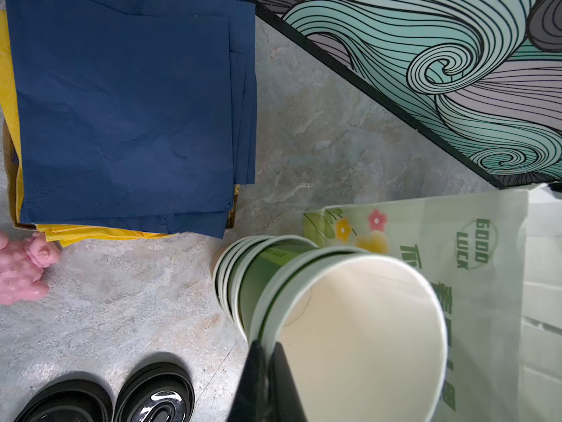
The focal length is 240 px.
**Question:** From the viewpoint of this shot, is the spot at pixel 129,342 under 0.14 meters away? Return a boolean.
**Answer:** False

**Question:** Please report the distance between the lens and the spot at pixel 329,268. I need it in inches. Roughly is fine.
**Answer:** 4 inches.

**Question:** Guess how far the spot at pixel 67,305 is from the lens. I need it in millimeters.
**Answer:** Roughly 247 millimeters.

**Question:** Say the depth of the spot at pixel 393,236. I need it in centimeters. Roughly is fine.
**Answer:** Close to 24 centimeters.

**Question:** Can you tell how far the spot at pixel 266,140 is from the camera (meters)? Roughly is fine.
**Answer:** It's 0.37 meters away.

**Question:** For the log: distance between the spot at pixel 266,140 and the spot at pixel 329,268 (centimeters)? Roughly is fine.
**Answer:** My estimate is 31 centimeters.

